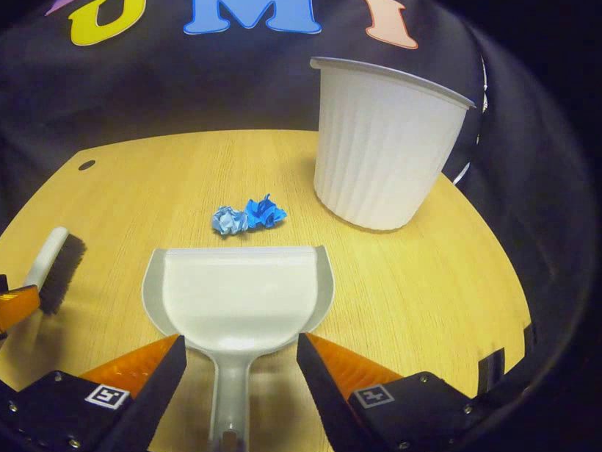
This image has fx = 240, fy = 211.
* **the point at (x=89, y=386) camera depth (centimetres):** 4.1
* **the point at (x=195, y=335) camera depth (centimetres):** 18.9
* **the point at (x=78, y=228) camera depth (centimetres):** 25.4
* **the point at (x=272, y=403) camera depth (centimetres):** 15.6
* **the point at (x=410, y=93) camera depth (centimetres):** 17.5
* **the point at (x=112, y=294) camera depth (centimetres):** 19.9
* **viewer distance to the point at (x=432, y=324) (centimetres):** 24.3
